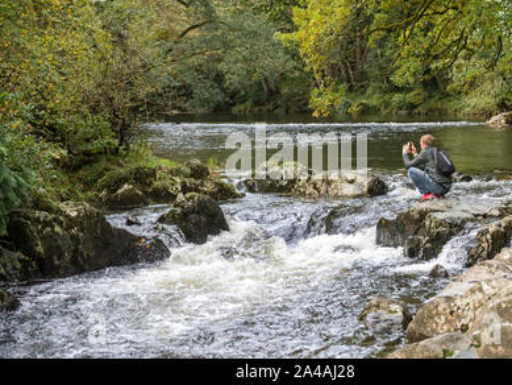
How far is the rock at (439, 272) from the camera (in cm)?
906.6
